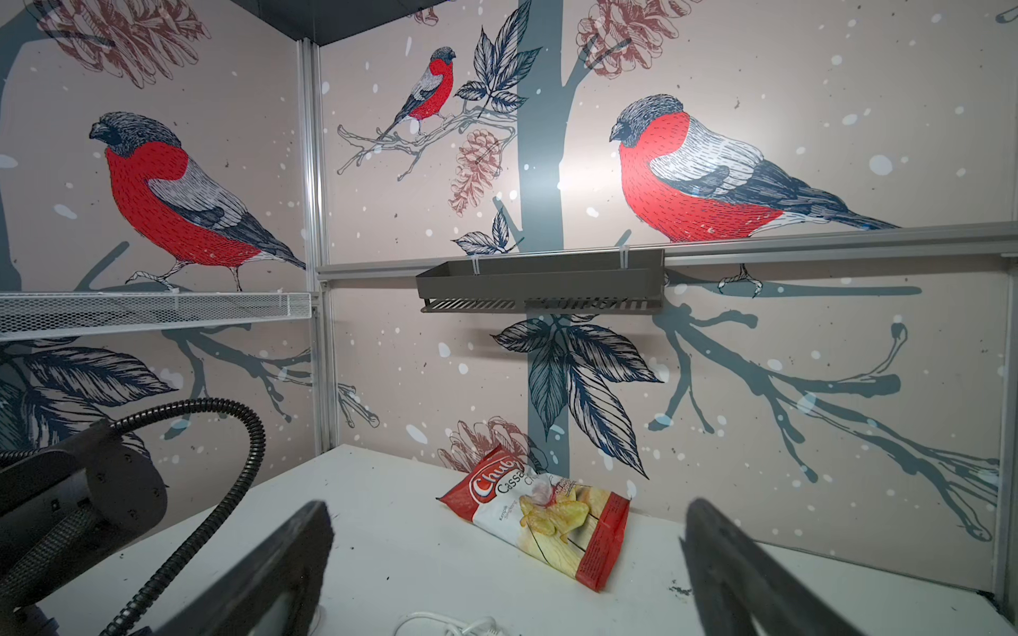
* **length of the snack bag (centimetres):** 25.5
